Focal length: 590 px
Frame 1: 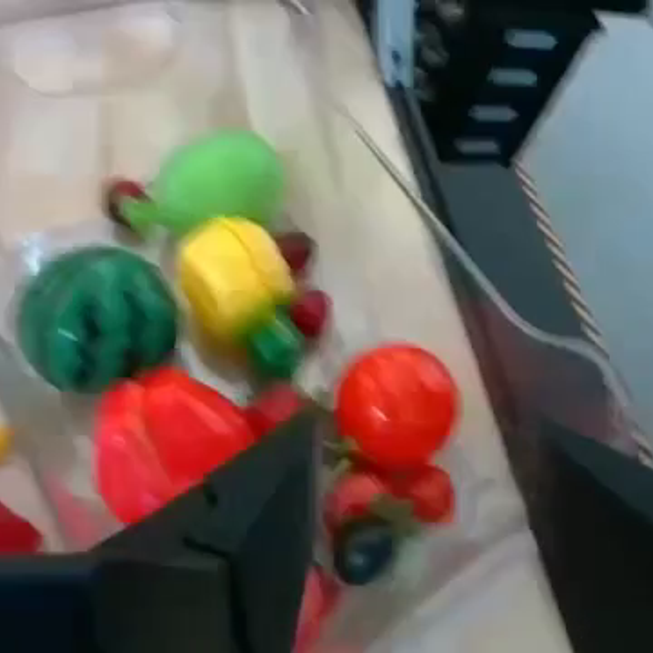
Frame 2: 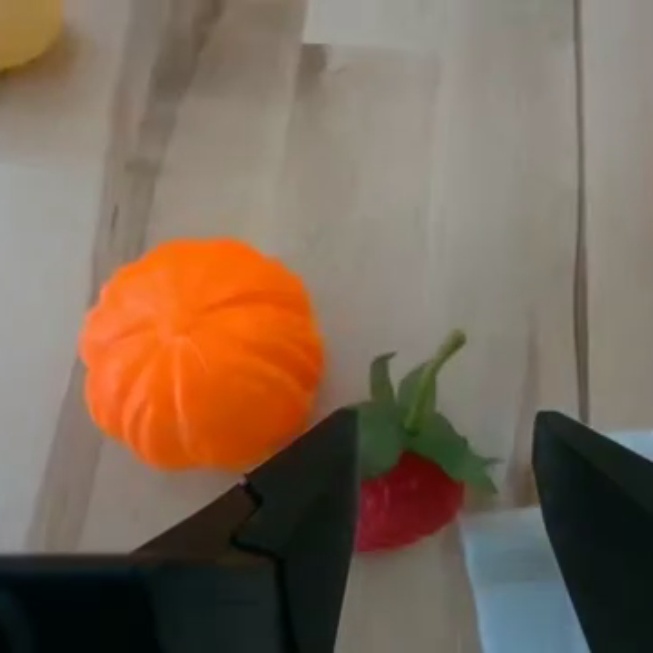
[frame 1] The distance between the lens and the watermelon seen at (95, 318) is 0.21 metres.
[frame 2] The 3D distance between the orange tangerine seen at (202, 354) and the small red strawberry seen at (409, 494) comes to 0.05 metres.
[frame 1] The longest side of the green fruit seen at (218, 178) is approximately 0.07 metres.
